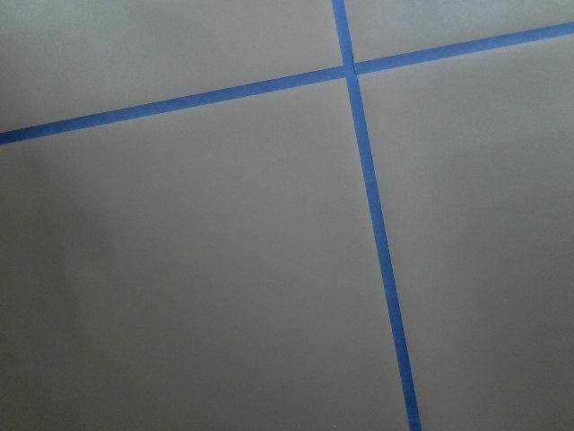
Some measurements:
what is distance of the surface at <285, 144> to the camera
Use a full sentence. The estimated depth of the surface at <285, 144> from the camera is 351 mm.
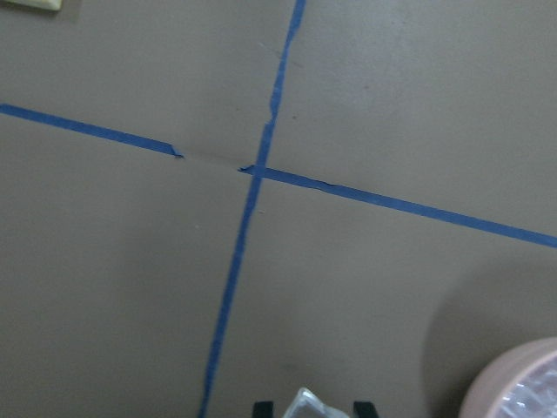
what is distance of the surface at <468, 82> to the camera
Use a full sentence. The estimated depth of the surface at <468, 82> from the camera is 379 mm.
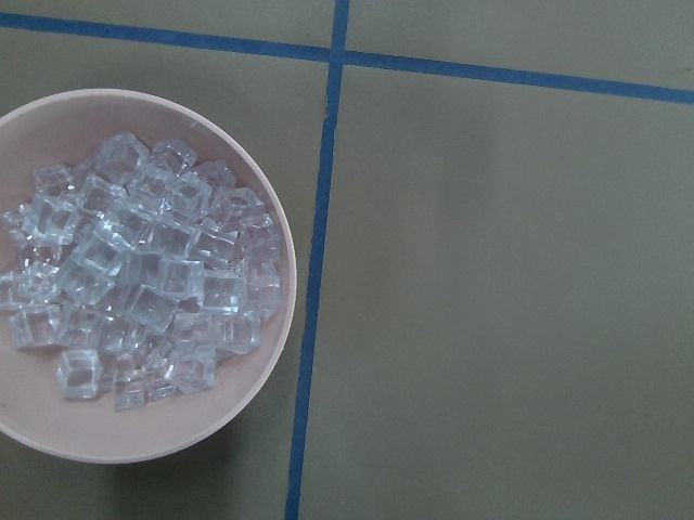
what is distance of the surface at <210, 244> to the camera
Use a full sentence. The estimated depth of the surface at <210, 244> from the camera is 314 mm.
